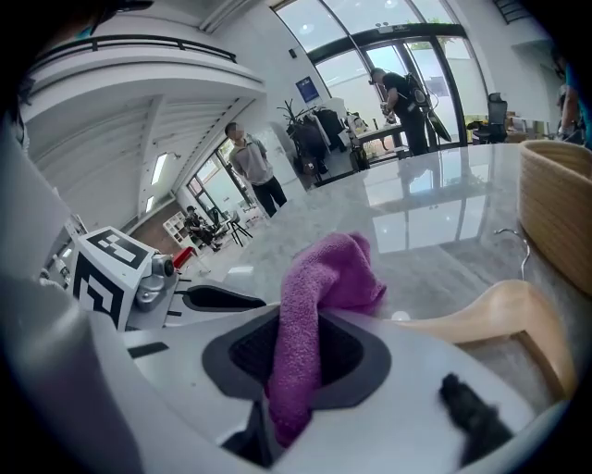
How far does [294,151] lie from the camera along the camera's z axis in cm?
266.8

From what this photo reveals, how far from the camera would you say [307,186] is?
2788 millimetres

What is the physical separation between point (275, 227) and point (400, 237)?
0.298 m

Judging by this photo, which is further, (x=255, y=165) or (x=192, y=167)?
(x=192, y=167)

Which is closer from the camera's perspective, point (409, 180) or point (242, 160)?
point (409, 180)

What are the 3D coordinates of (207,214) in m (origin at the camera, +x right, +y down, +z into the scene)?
(-3.544, -0.861, 4.819)

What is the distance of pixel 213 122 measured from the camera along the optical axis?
2.513 m

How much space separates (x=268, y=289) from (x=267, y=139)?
9.694 feet

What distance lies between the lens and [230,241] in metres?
3.675

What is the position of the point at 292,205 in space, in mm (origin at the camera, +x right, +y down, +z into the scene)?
(-22, -107, 466)

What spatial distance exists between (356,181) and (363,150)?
2.298 meters

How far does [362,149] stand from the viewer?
2.071m

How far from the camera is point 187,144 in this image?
2.651m

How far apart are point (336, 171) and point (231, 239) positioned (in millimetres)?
3230

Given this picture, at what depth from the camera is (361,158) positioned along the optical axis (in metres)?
2.249

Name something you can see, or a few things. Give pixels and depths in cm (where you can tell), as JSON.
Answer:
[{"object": "tan basket", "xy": [555, 212]}, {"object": "purple cloth", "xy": [328, 277], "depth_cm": 9.5}]

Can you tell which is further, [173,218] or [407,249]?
[173,218]

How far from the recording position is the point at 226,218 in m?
4.731
